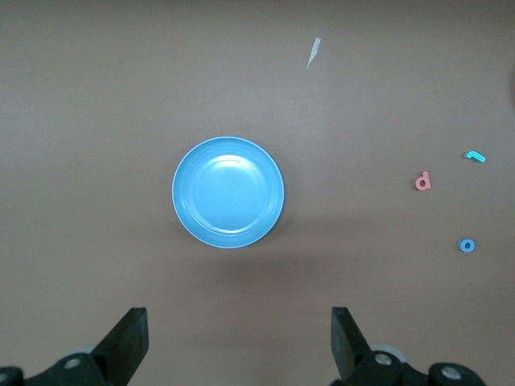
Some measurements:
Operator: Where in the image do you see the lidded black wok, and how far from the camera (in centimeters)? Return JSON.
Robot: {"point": null, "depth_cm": null}
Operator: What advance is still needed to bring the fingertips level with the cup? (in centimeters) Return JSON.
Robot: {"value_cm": null}
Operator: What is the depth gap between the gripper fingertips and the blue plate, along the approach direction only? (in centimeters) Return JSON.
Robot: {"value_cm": 40.7}
